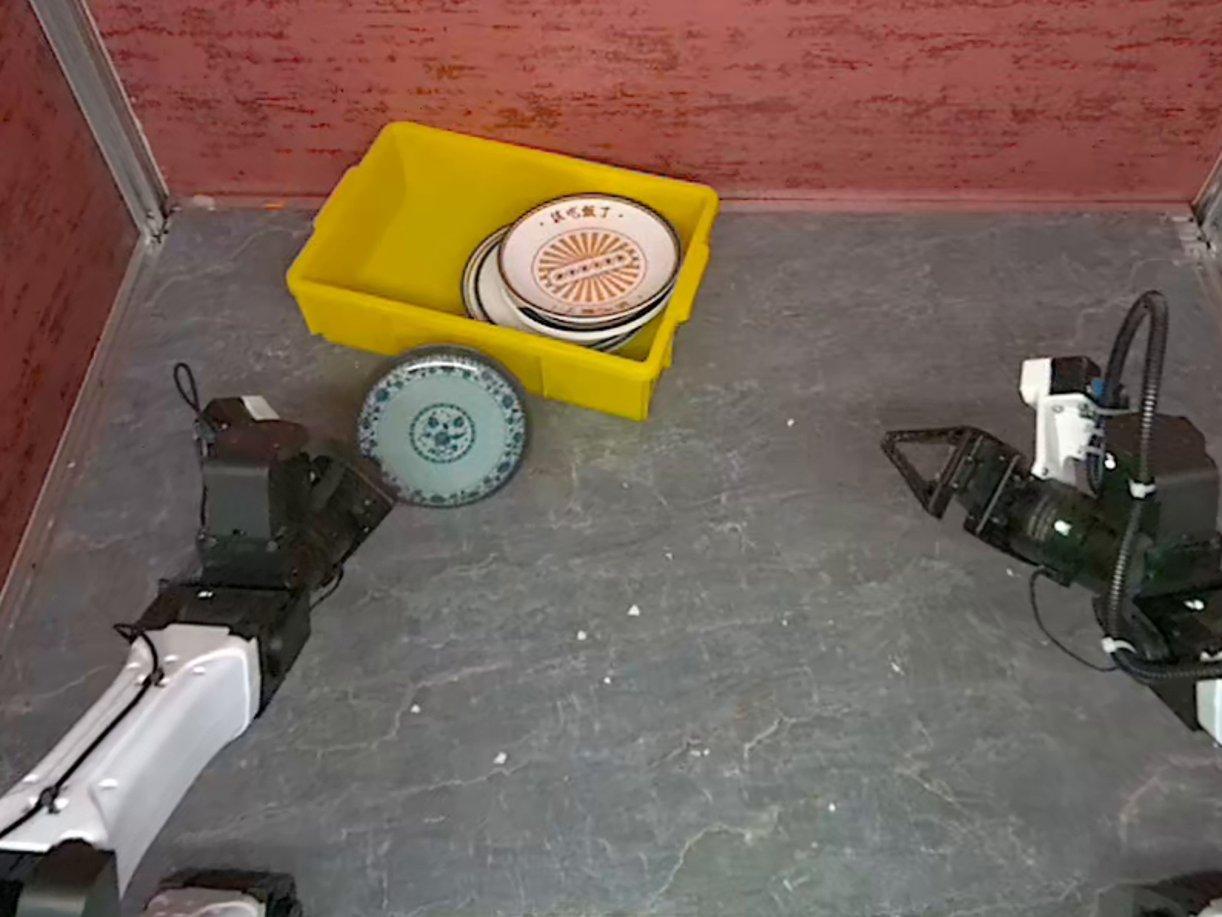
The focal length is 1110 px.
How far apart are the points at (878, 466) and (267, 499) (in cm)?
57.7
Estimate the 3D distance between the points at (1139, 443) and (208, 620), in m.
0.538
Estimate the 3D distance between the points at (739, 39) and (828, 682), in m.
0.610
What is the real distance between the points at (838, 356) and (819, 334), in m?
0.031
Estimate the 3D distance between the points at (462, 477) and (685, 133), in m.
0.476
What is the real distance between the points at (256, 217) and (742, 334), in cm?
55.5
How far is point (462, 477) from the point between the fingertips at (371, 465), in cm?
7.4
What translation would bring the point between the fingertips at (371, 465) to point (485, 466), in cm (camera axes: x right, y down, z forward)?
8.9, 0.5, 2.5
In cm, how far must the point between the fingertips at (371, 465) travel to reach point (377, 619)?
13.8
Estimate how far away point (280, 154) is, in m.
1.234
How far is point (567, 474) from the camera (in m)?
1.028
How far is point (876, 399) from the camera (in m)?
1.085
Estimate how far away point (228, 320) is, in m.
1.144
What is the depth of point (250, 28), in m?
1.106
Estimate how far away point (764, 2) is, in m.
1.077
